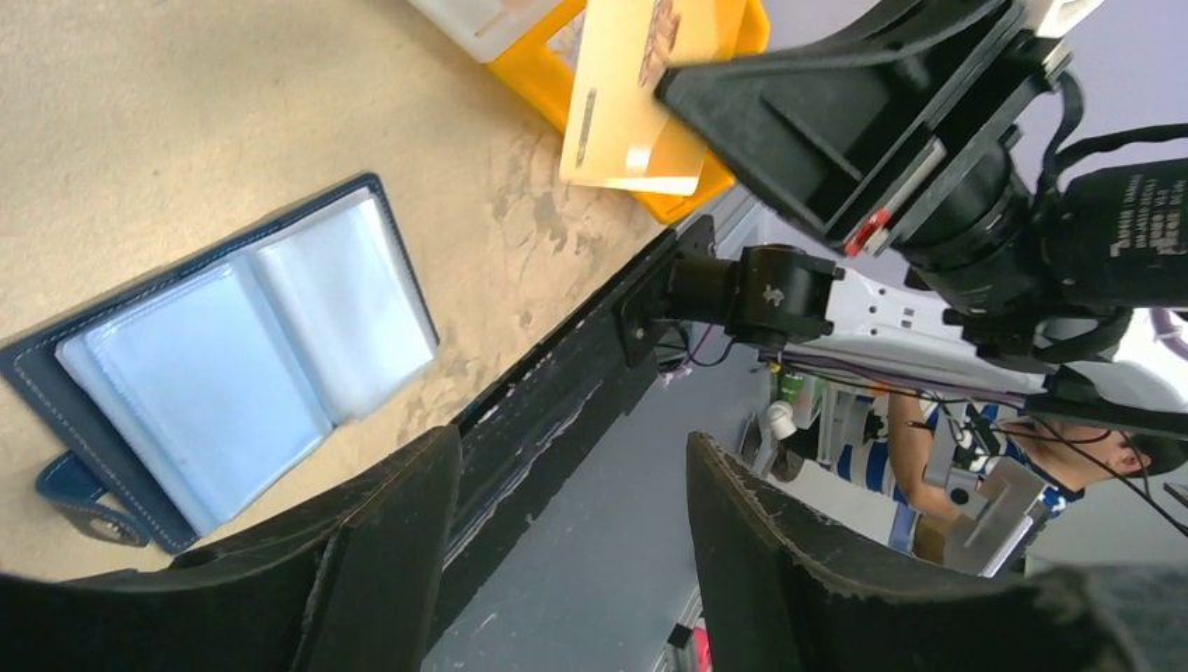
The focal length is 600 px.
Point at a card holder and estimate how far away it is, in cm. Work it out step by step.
Position in the image: (199, 377)
Edges: (175, 266), (276, 478)
Apparent size = √((276 − 175)² + (478 − 266)²) = 235 px
Physical size ≈ 9.9 cm
Distance from the camera = focal length × physical size ÷ apparent size = 600 × 9.9 ÷ 235 = 25.3 cm
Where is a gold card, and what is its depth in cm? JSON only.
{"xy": [632, 150], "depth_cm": 20.9}
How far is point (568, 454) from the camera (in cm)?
48.4
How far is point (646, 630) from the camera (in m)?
0.707
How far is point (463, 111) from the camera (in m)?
0.336
